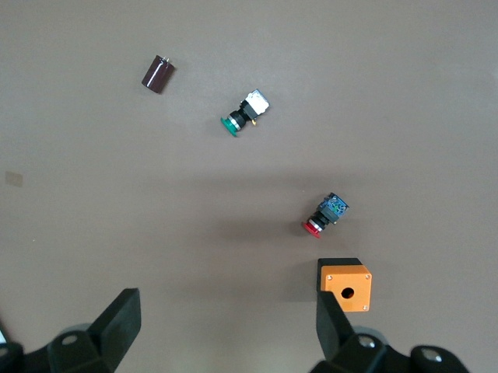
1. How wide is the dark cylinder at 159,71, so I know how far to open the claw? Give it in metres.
Approximately 0.032 m
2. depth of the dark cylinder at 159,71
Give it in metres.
Approximately 0.468 m
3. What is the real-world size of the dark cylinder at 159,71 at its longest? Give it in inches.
Approximately 2.0 in
